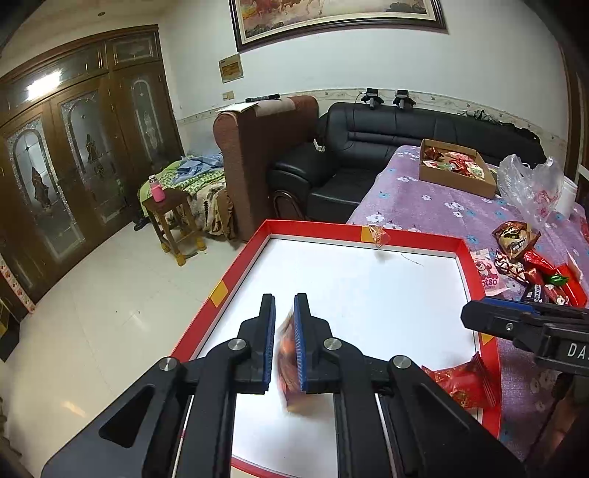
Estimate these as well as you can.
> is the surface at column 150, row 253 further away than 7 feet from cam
No
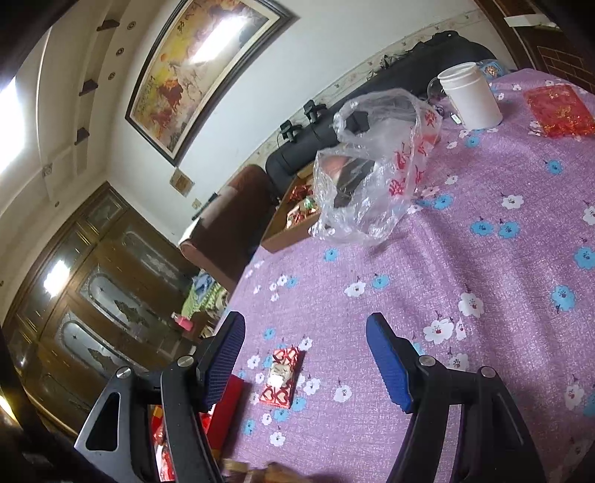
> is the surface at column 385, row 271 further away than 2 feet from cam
No
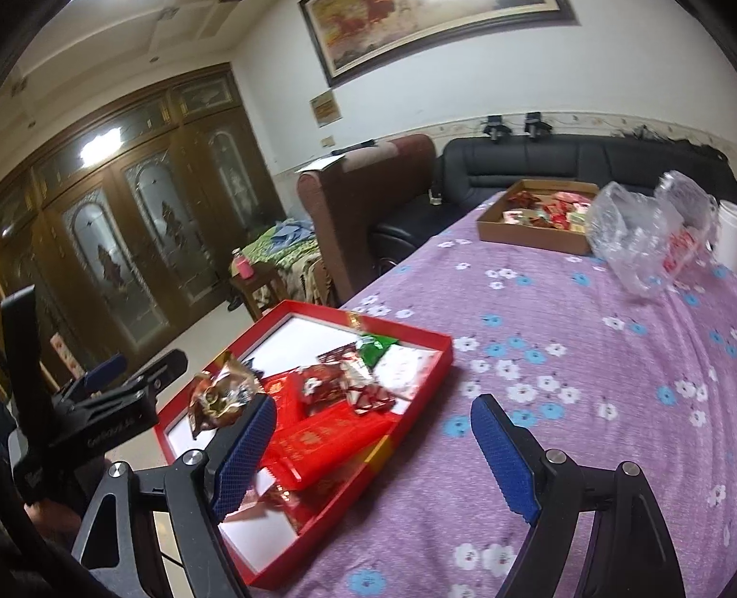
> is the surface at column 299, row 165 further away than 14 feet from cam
No
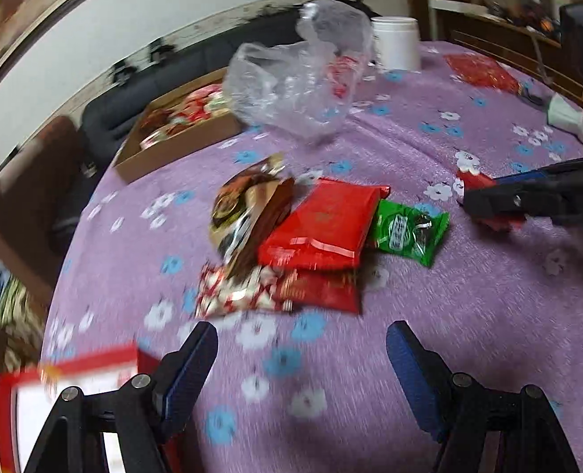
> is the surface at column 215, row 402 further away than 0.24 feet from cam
Yes
